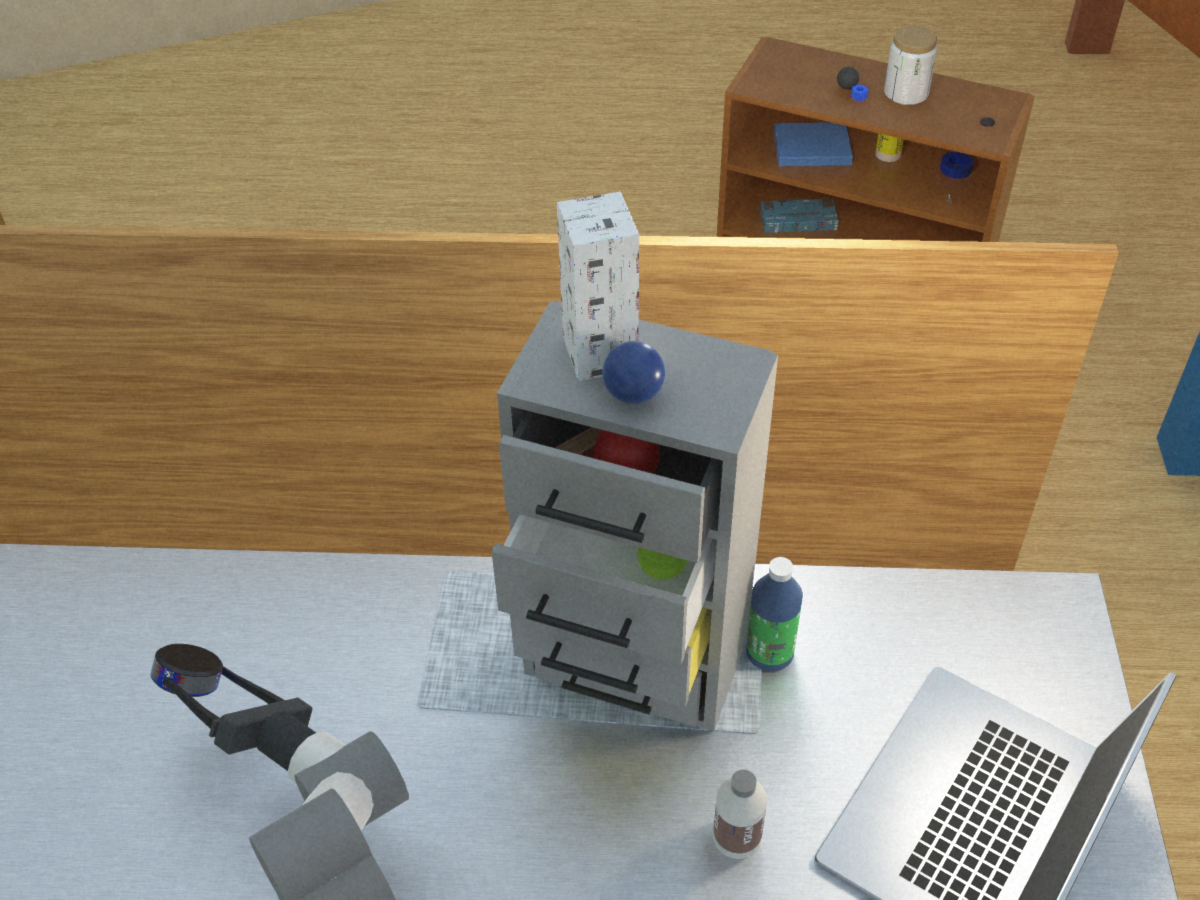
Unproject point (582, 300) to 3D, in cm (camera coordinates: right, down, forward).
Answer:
(-1.8, -15.4, 144.4)

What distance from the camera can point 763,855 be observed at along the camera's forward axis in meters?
1.737

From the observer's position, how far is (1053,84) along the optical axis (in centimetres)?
393.6

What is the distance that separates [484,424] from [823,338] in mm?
576

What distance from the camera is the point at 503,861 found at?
1737 millimetres

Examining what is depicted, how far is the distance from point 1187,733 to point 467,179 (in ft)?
7.173

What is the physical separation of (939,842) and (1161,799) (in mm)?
917

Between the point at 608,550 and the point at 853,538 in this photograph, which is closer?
the point at 608,550

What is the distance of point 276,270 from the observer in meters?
2.099

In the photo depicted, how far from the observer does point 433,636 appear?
196.2 centimetres

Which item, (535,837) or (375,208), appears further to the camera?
(375,208)

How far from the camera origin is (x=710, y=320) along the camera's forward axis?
213.4 cm

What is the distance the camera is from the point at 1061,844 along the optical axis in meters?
1.628

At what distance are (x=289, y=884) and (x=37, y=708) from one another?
0.639 metres

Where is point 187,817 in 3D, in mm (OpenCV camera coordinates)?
(-524, 467, 1783)

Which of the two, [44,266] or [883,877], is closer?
[883,877]

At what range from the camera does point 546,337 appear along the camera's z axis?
157.6cm
